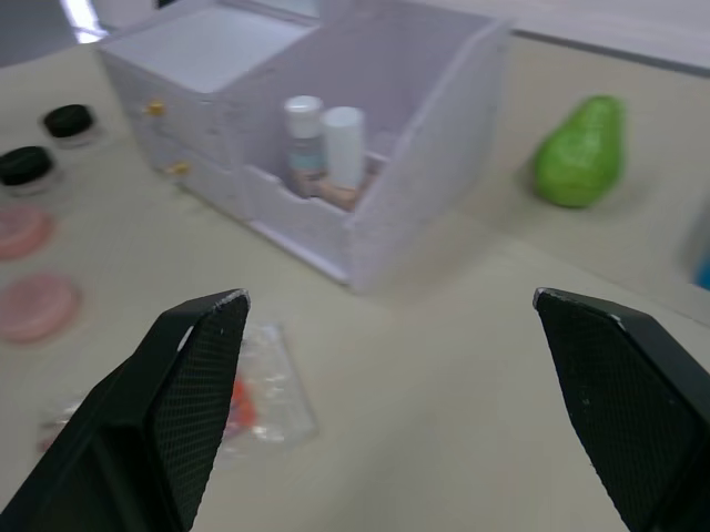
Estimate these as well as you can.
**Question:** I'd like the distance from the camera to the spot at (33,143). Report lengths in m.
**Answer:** 0.49 meters

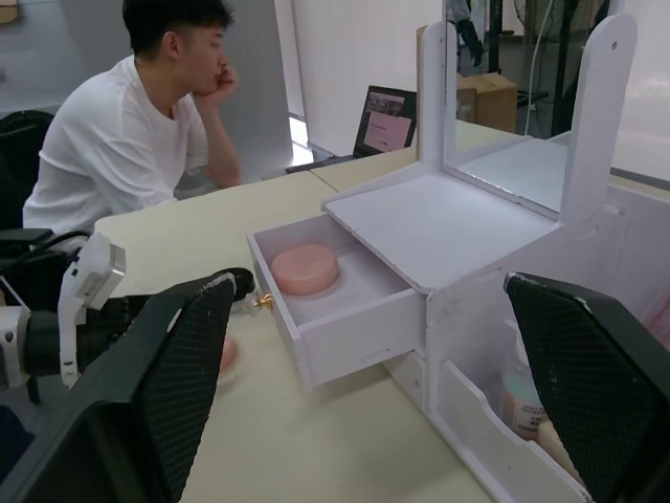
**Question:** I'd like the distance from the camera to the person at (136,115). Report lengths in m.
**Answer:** 0.88 meters

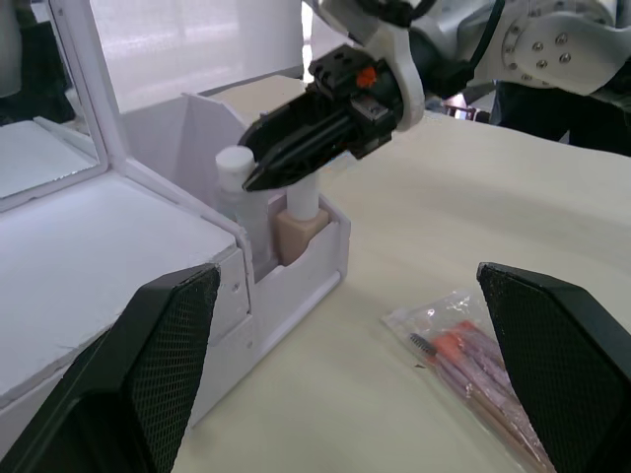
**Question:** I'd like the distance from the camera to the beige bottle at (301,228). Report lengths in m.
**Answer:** 0.29 meters

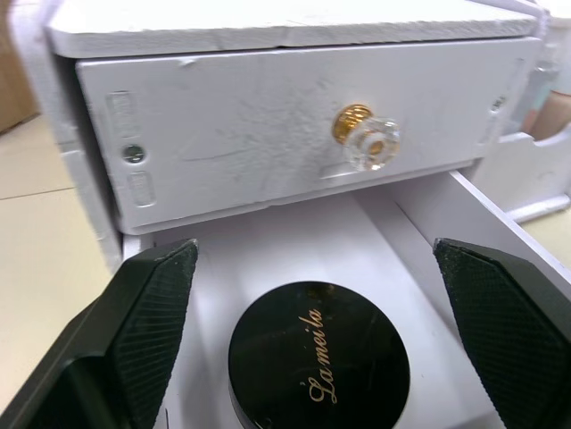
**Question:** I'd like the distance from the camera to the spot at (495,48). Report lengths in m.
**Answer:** 0.11 meters

